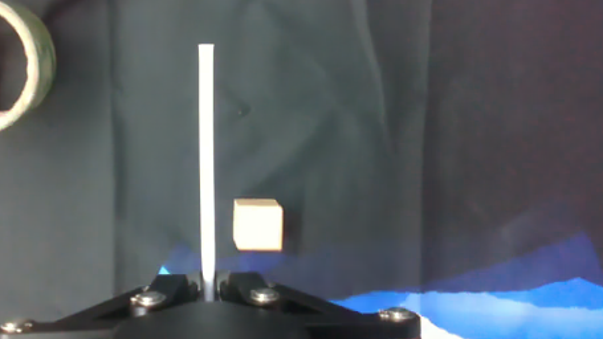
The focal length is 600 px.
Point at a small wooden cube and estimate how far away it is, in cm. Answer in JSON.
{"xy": [257, 212], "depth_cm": 42.1}
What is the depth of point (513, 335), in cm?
46.0
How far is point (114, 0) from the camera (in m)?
0.44
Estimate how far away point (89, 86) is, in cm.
44.0
